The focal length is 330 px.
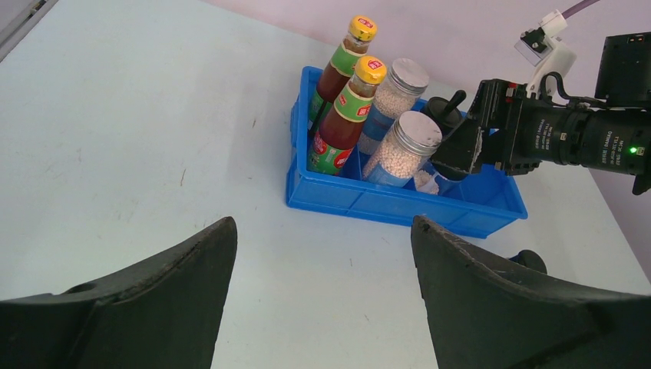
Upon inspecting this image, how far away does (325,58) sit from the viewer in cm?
65.0

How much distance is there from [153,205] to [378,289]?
29.2cm

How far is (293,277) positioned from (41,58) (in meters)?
0.441

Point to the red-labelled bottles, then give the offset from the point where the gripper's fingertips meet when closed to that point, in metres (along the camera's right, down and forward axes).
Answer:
[345,108], offset (0.022, -0.105, 0.220)

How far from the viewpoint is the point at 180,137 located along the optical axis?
442 mm

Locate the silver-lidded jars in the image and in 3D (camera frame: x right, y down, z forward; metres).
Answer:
(407,142), at (0.089, -0.048, 0.369)

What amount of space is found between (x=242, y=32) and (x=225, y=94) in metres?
0.168

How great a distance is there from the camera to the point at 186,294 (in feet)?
0.310

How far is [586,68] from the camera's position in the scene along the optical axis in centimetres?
72.4

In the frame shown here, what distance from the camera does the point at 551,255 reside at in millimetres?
574

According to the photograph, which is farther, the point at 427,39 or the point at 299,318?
the point at 427,39

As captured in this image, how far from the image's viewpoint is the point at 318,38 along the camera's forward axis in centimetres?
67.6

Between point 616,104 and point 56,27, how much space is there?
677mm

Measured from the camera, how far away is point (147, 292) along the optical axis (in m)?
0.074

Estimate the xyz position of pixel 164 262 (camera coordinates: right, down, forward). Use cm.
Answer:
(-4.6, 2.2, 9.2)

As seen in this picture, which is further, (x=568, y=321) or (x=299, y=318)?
(x=299, y=318)

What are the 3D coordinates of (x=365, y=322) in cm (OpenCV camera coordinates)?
(4.6, 16.4, 39.6)

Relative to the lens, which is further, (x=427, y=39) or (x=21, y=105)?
(x=427, y=39)

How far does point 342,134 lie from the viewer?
15.45 inches
